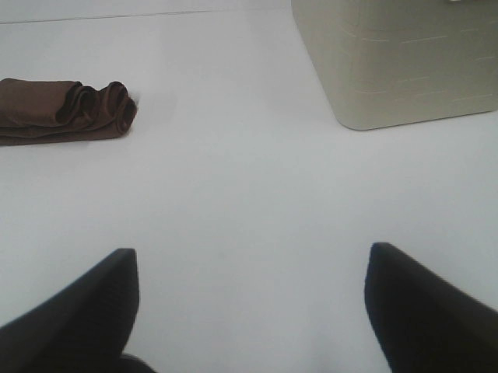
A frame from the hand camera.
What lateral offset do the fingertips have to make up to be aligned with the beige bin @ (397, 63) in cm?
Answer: Taken left-right from the claw, the beige bin @ (397, 63) is located 15.8 cm right.
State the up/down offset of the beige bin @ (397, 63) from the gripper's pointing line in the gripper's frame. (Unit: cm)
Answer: For the arm to point straight at the beige bin @ (397, 63), its up/down shift in the gripper's own frame is 3.4 cm up.
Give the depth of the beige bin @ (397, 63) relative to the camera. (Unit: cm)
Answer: Seen from the camera, the beige bin @ (397, 63) lies at a depth of 40.1 cm.
